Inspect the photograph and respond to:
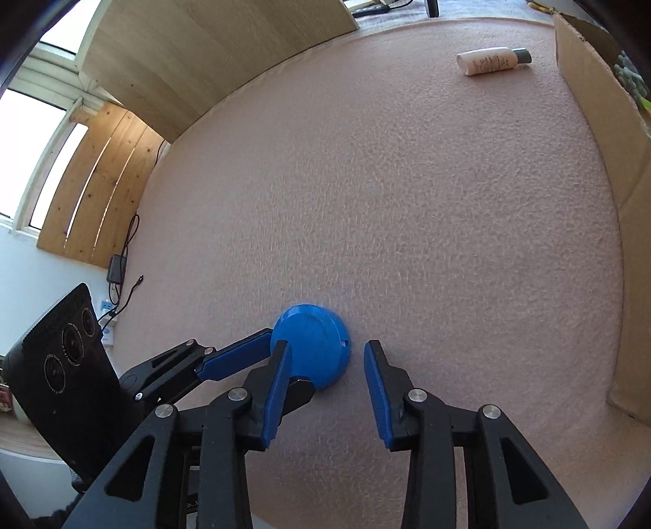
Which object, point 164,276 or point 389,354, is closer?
point 389,354

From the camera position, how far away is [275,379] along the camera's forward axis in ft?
0.29

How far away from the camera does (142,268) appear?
1.203ft

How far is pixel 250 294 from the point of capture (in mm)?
188

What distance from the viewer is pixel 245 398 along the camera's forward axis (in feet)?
0.24

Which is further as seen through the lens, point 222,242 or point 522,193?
point 222,242

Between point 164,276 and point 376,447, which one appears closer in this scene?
point 376,447

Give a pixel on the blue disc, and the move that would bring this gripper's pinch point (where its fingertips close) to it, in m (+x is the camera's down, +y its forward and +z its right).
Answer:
[311, 344], offset (-0.003, 0.004, -0.010)

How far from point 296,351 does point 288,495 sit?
11.4 centimetres

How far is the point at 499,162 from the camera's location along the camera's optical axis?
0.11 meters

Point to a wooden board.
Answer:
(204, 53)

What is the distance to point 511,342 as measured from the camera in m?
0.09

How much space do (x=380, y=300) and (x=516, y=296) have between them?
7.2 centimetres

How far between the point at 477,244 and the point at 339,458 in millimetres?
141

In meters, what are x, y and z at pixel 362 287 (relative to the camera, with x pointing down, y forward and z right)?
(0.003, 0.140, 0.020)

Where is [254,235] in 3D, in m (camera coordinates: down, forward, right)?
(-0.039, 0.200, -0.060)

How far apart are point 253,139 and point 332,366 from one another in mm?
256

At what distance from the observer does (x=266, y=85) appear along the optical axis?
0.933ft

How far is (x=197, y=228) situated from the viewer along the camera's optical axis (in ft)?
0.86
